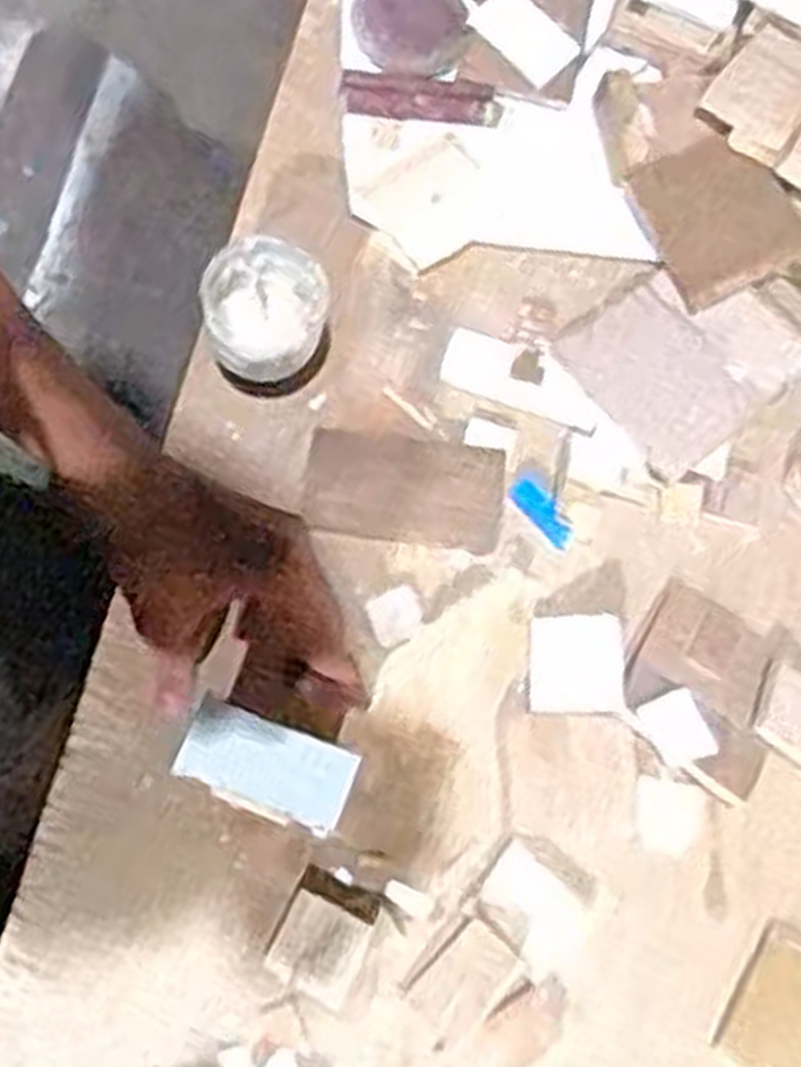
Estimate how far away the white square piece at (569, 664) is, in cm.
65.7
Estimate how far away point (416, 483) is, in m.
0.70
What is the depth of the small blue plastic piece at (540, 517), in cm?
70.3
